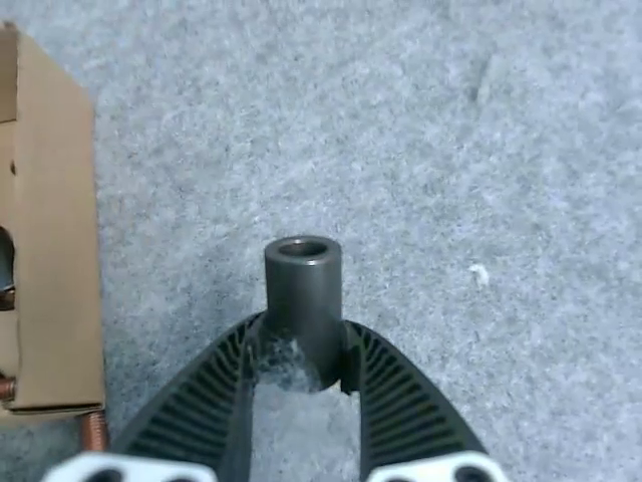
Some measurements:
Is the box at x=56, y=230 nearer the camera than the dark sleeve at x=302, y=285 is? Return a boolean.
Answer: False
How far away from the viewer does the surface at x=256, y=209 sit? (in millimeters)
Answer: 198mm.
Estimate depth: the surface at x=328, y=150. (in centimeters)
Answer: 20.3cm.
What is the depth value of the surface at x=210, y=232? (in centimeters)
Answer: 19.8cm.
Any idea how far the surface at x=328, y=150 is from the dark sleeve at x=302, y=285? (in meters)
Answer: 0.109m.
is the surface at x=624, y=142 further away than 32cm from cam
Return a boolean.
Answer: False
